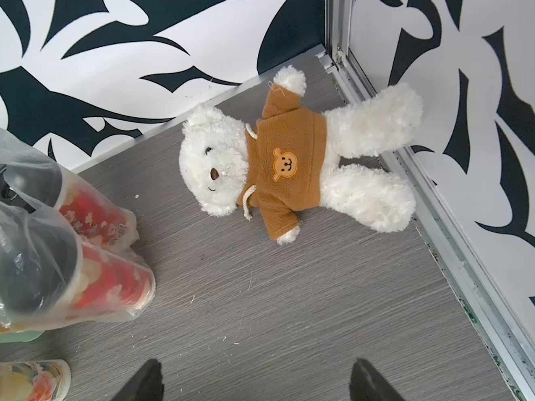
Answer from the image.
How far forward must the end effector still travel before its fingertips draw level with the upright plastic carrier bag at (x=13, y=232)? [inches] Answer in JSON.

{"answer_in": 5.2}

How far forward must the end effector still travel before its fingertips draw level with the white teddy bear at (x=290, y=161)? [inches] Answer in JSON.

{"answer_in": 11.2}

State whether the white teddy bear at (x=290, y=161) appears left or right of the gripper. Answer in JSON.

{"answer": "right"}

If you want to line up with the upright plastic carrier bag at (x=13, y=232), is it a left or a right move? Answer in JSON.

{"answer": "left"}

